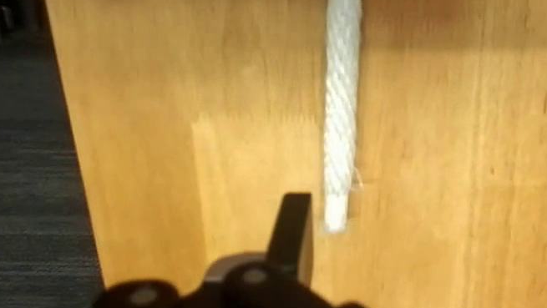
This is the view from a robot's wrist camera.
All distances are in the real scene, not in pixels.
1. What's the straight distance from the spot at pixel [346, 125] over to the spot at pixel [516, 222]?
About 12.0 cm, straight-line.
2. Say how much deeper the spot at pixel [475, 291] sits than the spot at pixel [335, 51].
by 6.6 cm
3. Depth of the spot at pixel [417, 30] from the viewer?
It's 30.4 cm away.
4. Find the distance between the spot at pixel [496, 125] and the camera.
The camera is 32.0 cm from the spot at pixel [496, 125].
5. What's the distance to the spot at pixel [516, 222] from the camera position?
Roughly 34.5 cm.
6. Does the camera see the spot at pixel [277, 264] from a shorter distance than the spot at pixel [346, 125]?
Yes.
